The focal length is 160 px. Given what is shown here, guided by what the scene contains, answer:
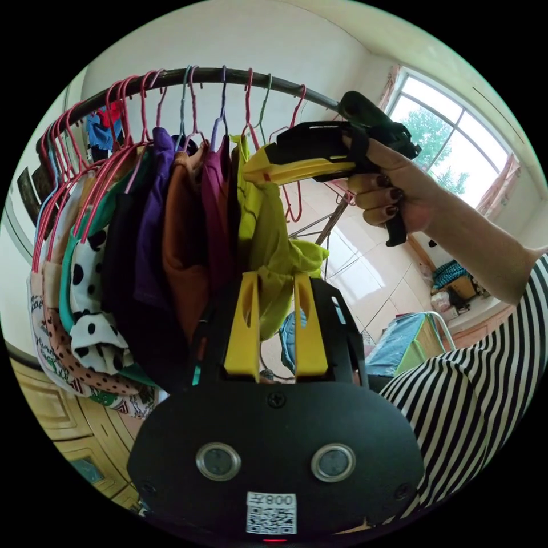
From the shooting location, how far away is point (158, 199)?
0.174 meters

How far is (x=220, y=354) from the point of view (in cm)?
6.6

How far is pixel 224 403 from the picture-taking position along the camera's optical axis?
4.4 cm

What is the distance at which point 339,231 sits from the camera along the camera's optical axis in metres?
2.252

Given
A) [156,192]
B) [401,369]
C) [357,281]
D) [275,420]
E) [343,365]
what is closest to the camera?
[275,420]

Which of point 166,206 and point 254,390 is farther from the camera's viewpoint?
point 166,206

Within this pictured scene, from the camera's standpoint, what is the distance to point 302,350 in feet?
0.228

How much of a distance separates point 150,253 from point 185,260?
53 millimetres

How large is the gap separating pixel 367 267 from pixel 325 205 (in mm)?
1237

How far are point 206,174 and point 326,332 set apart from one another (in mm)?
225

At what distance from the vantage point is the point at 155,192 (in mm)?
169

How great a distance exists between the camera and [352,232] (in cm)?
229.8

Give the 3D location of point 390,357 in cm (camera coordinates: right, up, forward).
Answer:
(86.5, -59.7, 94.5)

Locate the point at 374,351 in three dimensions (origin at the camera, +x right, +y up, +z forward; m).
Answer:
(0.882, -0.653, 1.187)

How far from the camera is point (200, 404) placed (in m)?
0.043

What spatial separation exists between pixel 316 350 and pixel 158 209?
0.809 feet

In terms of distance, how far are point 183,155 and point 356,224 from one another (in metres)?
2.797

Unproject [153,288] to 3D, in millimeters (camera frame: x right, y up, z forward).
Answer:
(-151, -12, 163)

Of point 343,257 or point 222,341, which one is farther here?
point 343,257

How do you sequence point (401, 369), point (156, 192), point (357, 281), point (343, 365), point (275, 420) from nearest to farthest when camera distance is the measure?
point (275, 420) < point (343, 365) < point (156, 192) < point (401, 369) < point (357, 281)

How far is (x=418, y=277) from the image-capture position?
7.134 ft

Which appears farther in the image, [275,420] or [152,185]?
[152,185]

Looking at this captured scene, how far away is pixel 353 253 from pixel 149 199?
7.586 feet
